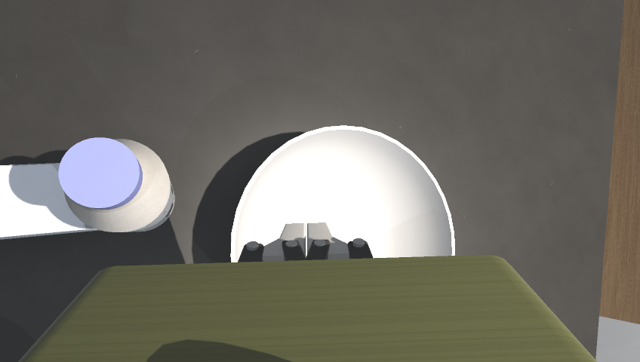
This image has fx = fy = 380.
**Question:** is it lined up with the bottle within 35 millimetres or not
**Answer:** No

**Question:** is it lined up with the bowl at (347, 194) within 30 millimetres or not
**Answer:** No

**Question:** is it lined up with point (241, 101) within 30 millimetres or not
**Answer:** No

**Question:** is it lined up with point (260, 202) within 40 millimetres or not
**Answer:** No

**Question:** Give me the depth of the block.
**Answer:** About 225 millimetres

